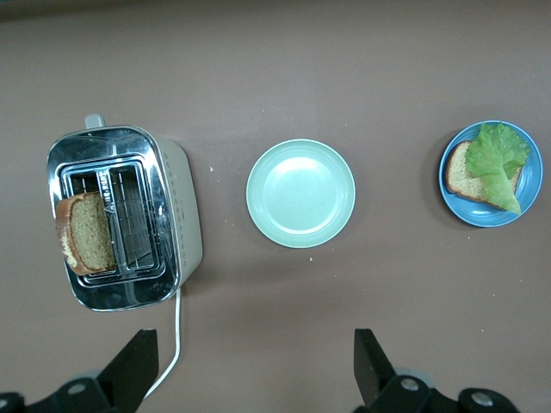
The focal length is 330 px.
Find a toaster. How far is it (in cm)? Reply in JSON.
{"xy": [140, 174], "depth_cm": 43.5}
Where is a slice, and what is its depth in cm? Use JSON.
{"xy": [81, 219], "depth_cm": 41.7}
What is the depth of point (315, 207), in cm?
62.5
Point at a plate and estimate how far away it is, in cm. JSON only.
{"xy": [301, 189], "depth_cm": 62.2}
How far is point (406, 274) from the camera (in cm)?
64.9
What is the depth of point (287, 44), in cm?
60.6
